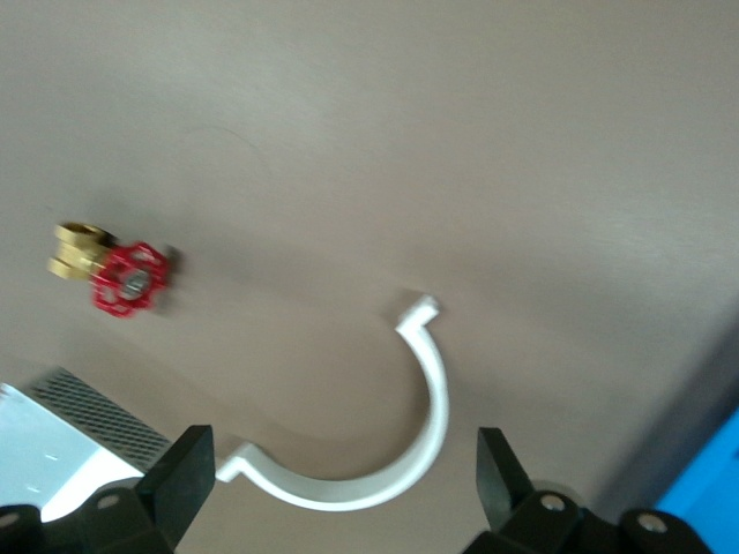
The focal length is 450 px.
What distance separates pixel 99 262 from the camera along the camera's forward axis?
0.956ft

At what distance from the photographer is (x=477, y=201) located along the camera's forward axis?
28.4cm

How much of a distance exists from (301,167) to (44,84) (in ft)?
0.594

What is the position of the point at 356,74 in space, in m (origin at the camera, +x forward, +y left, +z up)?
(0.274, 0.010, 0.128)

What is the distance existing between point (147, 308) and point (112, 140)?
11.8 centimetres

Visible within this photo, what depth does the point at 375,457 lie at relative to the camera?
330 millimetres

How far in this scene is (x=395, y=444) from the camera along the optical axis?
0.326 metres

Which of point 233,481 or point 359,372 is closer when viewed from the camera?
point 359,372

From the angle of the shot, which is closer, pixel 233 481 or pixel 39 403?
pixel 39 403

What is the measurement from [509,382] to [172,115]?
0.288m

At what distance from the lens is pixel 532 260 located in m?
0.288

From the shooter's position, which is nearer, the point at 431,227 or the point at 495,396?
the point at 431,227

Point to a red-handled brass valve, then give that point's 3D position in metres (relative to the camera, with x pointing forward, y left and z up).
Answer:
[116, 271], at (0.272, 0.157, 0.006)

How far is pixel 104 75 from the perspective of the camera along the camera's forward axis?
11.40 inches

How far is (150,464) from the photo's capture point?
31.6cm

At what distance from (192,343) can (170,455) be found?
0.692ft

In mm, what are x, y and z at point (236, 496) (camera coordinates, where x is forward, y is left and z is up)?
(349, 108, -169)

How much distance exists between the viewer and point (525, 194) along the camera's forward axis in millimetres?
280

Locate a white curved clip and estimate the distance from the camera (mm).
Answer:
(393, 473), 317 mm
